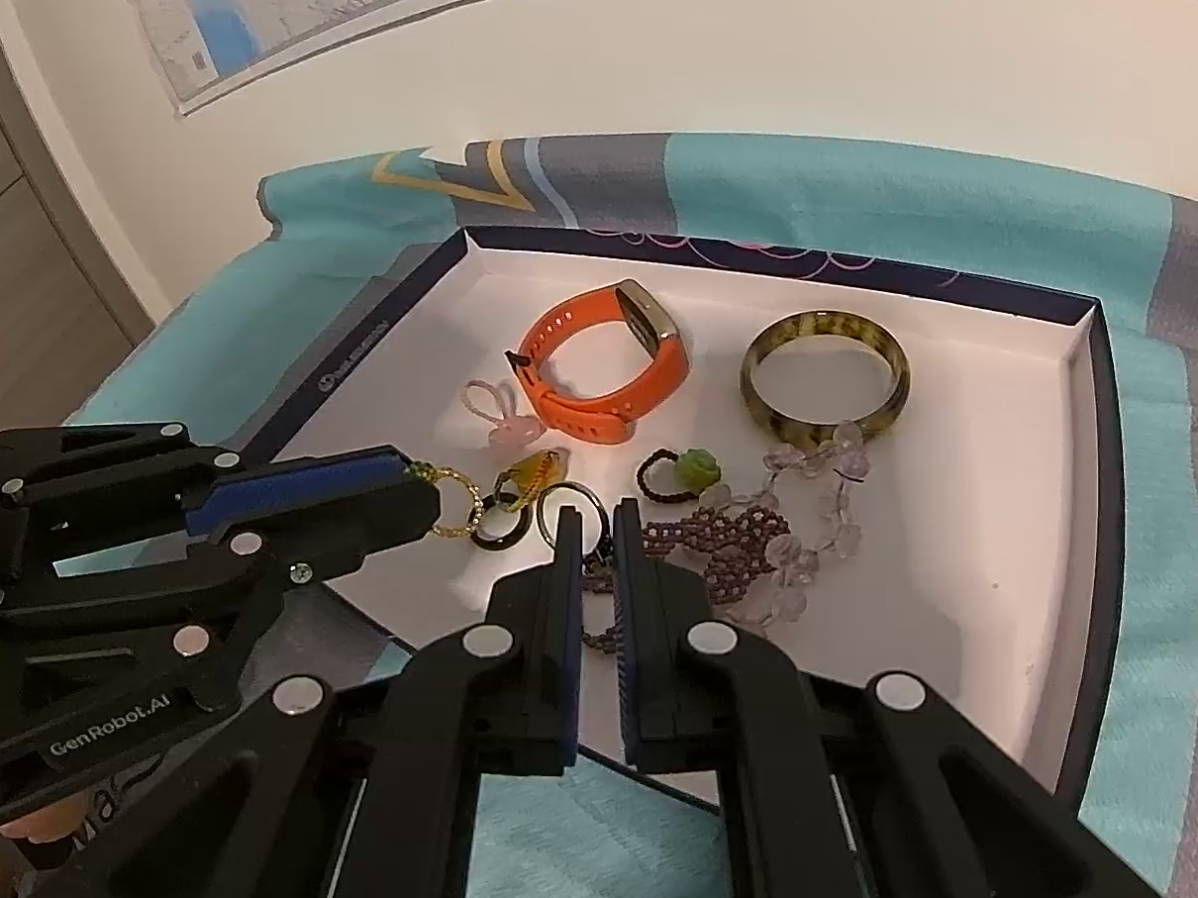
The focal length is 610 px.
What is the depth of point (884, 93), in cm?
23.0
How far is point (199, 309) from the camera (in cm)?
42.9
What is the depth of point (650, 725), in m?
0.067
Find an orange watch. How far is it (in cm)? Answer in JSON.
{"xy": [601, 420], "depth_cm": 20.3}
